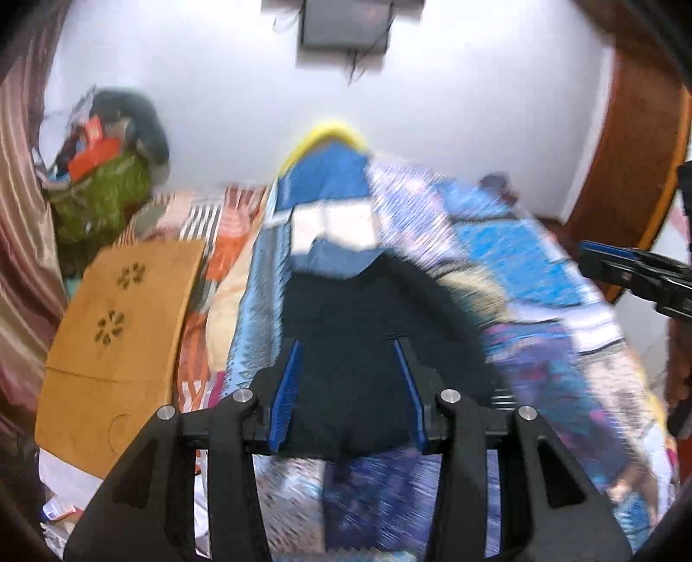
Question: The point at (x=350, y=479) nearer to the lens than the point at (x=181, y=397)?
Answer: yes

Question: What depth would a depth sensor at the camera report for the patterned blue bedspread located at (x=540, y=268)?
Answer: 447 millimeters

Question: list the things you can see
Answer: Gripper jaws with blue pads, a dark cloth, a patchwork-covered bed, a tan board with flower-like marks, a curtain, a green bag and a wooden door.

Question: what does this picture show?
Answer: A wrist or hand-held gripper view of a dark cloth lying on a patchwork bedspread in a bedroom.

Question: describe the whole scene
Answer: A bed with a colourful patchwork cover sits against a pale wall, and a dark piece of fabric lies on top of it. A tan board and a pile of bags and cloth are on the left by a shiny curtain, with a brown wooden door on the right. Black gripper jaws with blue pads reach in from the bottom, and part of another black device shows at the right edge.

